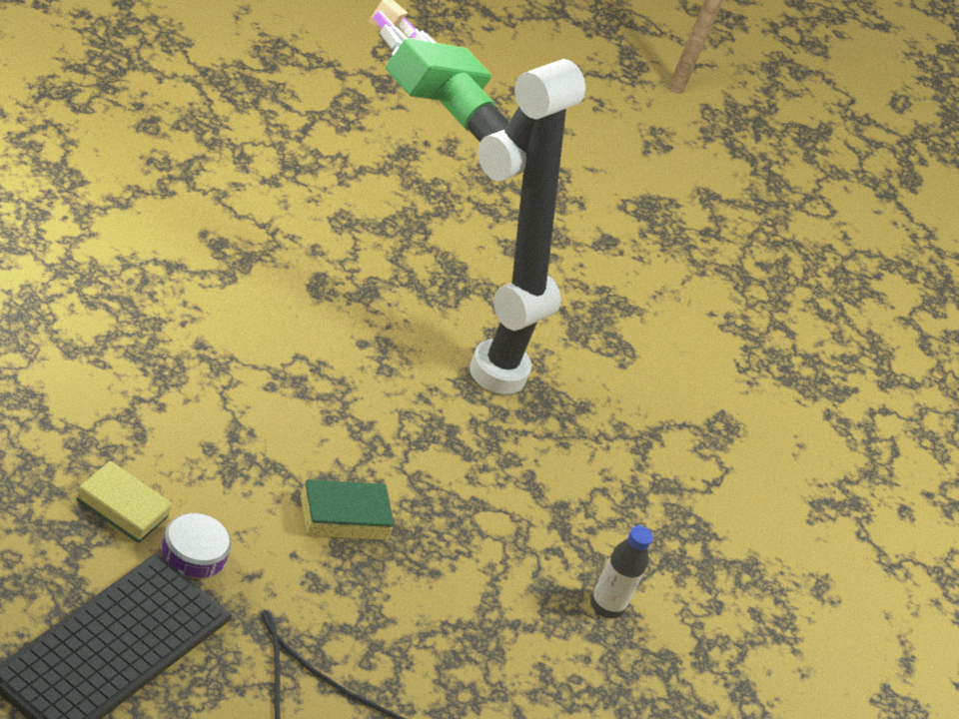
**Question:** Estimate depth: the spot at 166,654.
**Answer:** approx. 3.11 m

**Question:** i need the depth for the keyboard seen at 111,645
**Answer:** approx. 3.09 m

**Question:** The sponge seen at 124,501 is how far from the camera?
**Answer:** approx. 3.25 m

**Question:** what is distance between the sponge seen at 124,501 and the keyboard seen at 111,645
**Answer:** approx. 0.23 m

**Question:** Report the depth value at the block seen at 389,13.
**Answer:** approx. 3.56 m

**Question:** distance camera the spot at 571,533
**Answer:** approx. 3.47 m

